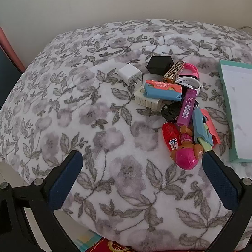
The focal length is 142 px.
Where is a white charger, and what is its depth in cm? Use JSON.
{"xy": [130, 74], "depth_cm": 30.8}
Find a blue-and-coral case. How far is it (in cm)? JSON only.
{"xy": [162, 92], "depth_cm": 24.2}
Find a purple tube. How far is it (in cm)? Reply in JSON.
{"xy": [186, 107], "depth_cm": 22.7}
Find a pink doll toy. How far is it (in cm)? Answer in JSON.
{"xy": [186, 155], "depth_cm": 17.6}
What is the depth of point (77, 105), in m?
0.32
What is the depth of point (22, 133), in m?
0.31
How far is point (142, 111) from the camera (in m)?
0.28
